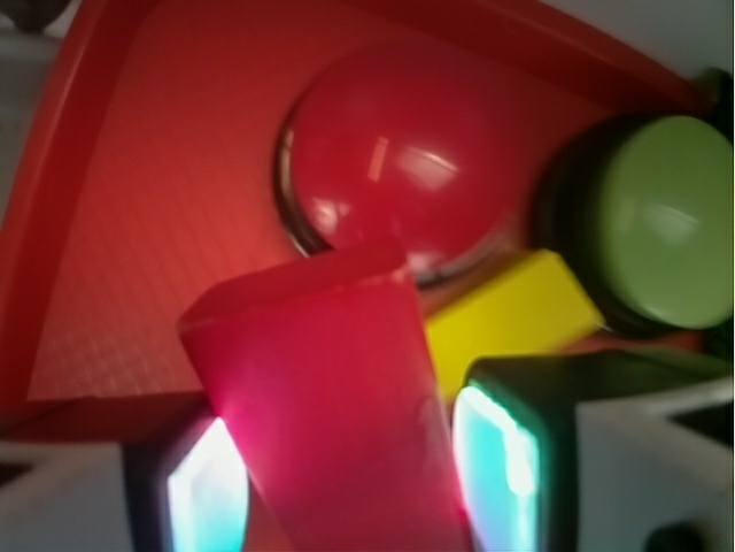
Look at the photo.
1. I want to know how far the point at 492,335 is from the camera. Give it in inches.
4.9 inches
